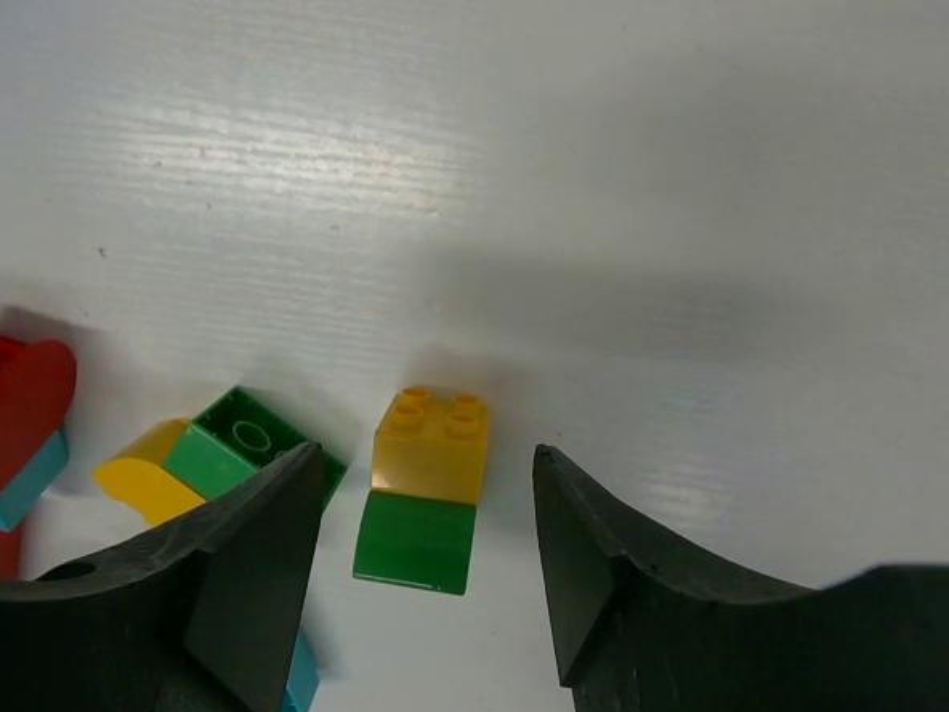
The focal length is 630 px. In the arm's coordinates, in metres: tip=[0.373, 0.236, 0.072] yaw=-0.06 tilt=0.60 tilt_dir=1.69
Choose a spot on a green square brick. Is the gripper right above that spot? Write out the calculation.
Green square brick: at (412, 538)
Where the gripper would land: (446, 410)
Offset right in the image ≈ -0.006 m
Offset up in the image ≈ -0.030 m
Image right, in the arm's axes = (cos(yaw), sin(yaw)) = (cos(-0.06), sin(-0.06)) = (0.998, -0.060)
Image up, in the arm's axes = (-sin(yaw), cos(yaw)) = (0.060, 0.998)
Move = offset right × image right + offset up × image up = -0.006 × (0.998, -0.060) + (-0.030) × (0.060, 0.998) = (-0.008, -0.030) m
New position = tip + move = (0.373, 0.236) + (-0.008, -0.030) = (0.365, 0.206) m
Distance to move = √((-0.008)² + (-0.030)²) = 0.031 m
Lined up (within 0.02 m)? 0.031 ≥ 0.02, so no
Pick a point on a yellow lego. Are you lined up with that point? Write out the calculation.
Yellow lego: at (430, 440)
Where the gripper would land: (446, 410)
Offset right in the image ≈ -0.003 m
Offset up in the image ≈ -0.006 m
Image right, in the arm's axes = (cos(yaw), sin(yaw)) = (cos(-0.06), sin(-0.06)) = (0.998, -0.060)
Image up, in the arm's axes = (-sin(yaw), cos(yaw)) = (0.060, 0.998)
Move = offset right × image right + offset up × image up = -0.003 × (0.998, -0.060) + (-0.006) × (0.060, 0.998) = (-0.003, -0.006) m
New position = tip + move = (0.373, 0.236) + (-0.003, -0.006) = (0.370, 0.230) m
Distance to move = √((-0.003)² + (-0.006)²) = 0.007 m
Lined up (within 0.02 m)? 0.007 < 0.02, so yes
